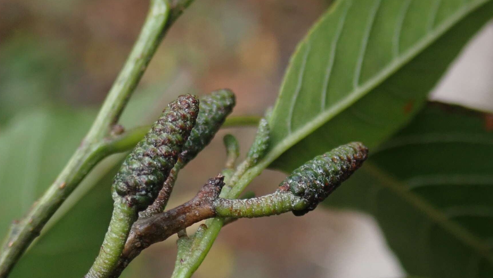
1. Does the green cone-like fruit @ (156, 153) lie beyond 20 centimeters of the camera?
No.
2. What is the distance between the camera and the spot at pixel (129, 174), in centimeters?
11.6 centimeters.
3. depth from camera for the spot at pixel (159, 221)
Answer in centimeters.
12.7 centimeters.
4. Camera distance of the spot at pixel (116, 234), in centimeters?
11.9 centimeters.
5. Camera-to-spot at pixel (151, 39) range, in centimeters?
15.8 centimeters.
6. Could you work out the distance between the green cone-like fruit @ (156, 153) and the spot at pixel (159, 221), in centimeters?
1.5 centimeters.
